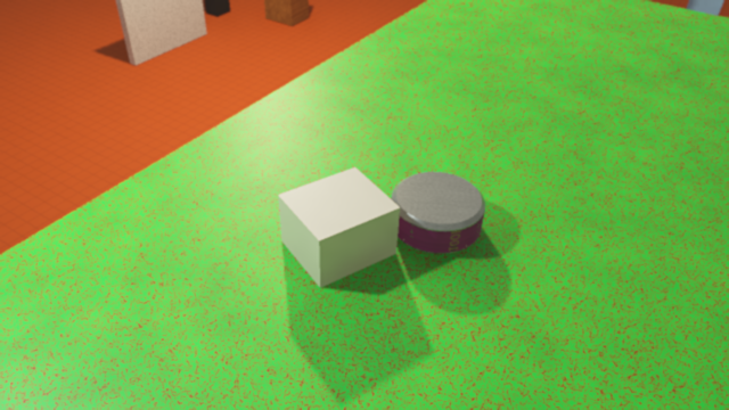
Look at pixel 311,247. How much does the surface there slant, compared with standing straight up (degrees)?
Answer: Roughly 0 degrees
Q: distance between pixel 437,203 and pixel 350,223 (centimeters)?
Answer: Roughly 9.4cm
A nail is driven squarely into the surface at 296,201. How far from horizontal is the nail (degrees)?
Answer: Roughly 90 degrees
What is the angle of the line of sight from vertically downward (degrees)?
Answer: Roughly 52 degrees
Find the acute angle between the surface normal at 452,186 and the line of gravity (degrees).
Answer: Roughly 0 degrees
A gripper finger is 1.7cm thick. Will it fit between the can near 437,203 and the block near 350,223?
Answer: No
